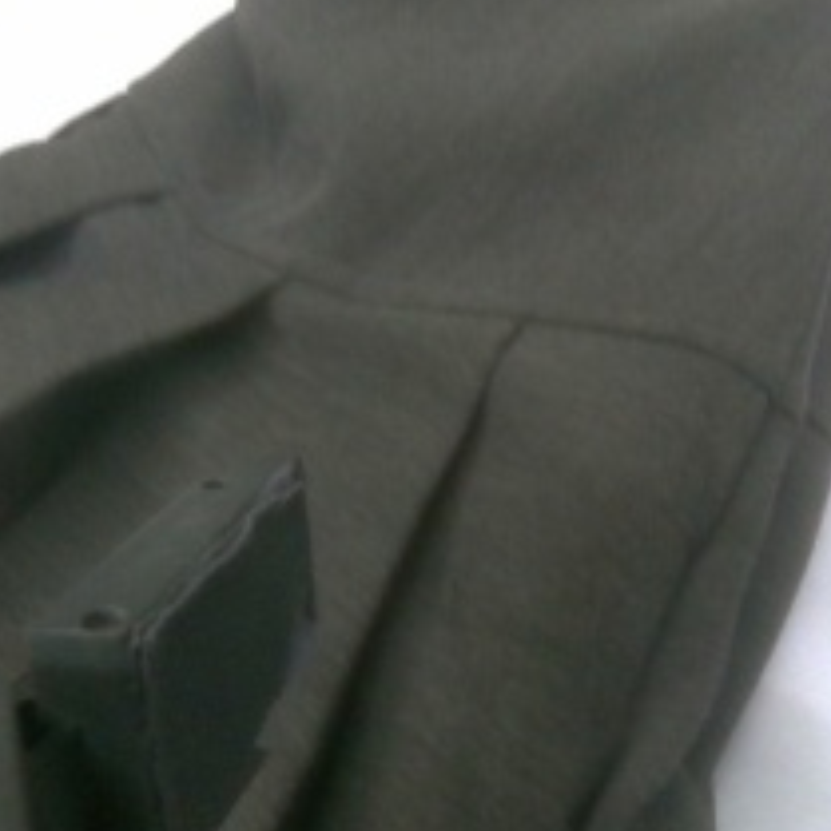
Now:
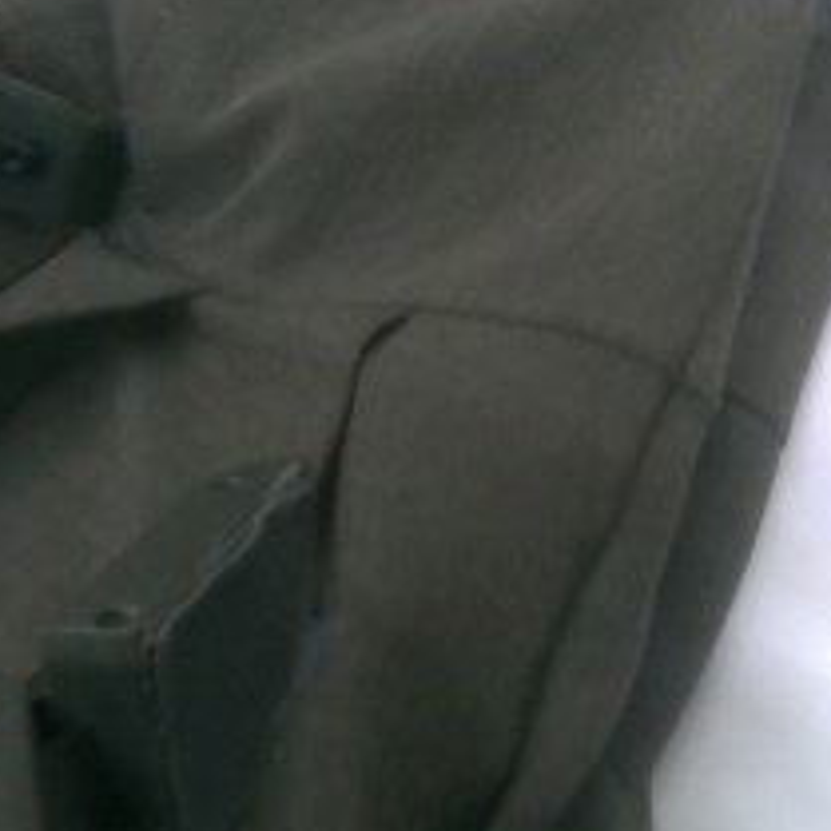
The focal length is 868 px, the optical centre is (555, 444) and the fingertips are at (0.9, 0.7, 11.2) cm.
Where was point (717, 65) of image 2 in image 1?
[799, 105]
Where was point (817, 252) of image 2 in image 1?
out of view
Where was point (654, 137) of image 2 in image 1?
[743, 167]
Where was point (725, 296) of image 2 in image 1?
[813, 323]
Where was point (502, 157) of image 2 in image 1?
[593, 172]
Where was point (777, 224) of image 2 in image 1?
out of view
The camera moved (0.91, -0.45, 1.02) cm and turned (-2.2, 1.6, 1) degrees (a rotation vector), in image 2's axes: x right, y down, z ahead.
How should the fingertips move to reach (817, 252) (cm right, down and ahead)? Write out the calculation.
In image 1: out of view, so can't triangulate
Estimated depth ≈ 18.8 cm
Right of the camera = (x - centre x) × depth / focal length = (817 - 555) × 18.8 / 868 = 5.7 cm
Down from the camera = (y - centre y) × depth / focal length = (252 - 444) × 18.8 / 868 = -4.2 cm
From the fingertips = (right, down, depth) - fingertips = (5.7, -4.2, 18.8) - (0.9, 0.7, 11.2) = (4.8, -4.9, 7.6) cm
Is that point where the fingertips would close? no
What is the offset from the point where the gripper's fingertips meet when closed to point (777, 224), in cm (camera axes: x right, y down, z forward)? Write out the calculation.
In image 1: out of view, so can't triangulate
Estimated depth ≈ 18.6 cm
Right of the camera = (x - centre x) × depth / focal length = (777 - 555) × 18.6 / 868 = 4.8 cm
Down from the camera = (y - centre y) × depth / focal length = (224 - 444) × 18.6 / 868 = -4.7 cm
From the fingertips = (right, down, depth) - fingertips = (4.8, -4.7, 18.6) - (0.9, 0.7, 11.2) = (3.9, -5.4, 7.4) cm
Is that point where the fingertips would close? no
